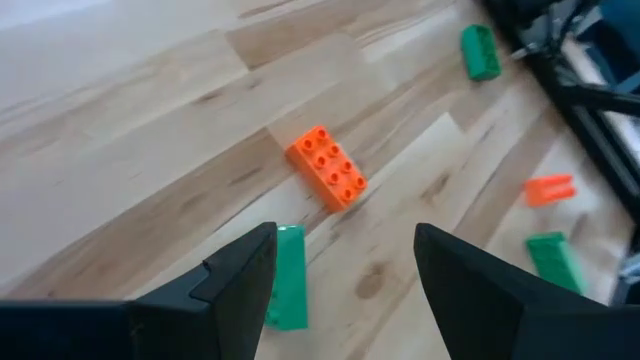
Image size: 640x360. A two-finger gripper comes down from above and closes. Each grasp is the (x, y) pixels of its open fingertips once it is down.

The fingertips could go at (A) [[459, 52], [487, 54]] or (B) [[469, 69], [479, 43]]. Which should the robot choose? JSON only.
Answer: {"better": "A", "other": "too_narrow"}

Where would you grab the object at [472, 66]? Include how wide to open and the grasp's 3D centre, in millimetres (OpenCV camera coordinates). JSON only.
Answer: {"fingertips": [[463, 26], [485, 87]], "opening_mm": 84, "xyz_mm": [185, -153, 390]}

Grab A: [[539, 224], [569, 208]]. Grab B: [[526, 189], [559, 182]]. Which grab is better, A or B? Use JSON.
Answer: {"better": "B", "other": "misses"}

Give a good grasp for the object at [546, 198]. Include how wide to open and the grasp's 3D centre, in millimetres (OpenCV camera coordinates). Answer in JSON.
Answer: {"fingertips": [[538, 170], [552, 210]], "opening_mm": 50, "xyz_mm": [266, 9, 383]}

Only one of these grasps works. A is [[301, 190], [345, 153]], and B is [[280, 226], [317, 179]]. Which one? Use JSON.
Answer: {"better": "A", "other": "finger_hits_object"}

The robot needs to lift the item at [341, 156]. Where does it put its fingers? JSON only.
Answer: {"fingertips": [[292, 133], [354, 207]]}

